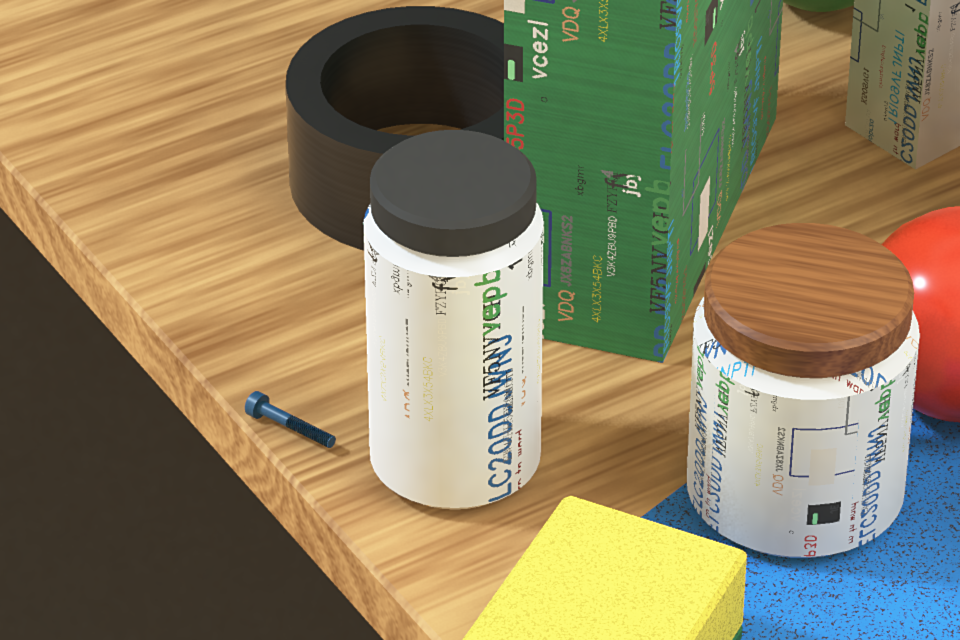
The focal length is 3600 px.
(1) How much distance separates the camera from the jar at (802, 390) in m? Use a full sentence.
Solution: Looking through the camera, the jar at (802, 390) is about 1.20 metres away.
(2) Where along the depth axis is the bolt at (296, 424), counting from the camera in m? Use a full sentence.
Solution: From the viewpoint of this photo, the bolt at (296, 424) is 1.30 metres away.
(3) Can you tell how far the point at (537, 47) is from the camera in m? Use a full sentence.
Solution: The point at (537, 47) has a depth from the camera of 1.26 metres.
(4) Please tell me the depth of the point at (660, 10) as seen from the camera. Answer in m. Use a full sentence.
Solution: Seen from the camera, the point at (660, 10) lies at a depth of 1.24 metres.
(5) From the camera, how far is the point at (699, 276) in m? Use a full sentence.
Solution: The point at (699, 276) is at a depth of 1.37 metres.
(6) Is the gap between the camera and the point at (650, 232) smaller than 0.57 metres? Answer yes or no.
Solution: no
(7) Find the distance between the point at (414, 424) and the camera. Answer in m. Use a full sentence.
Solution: From where the picture was taken, the point at (414, 424) is about 1.24 metres away.
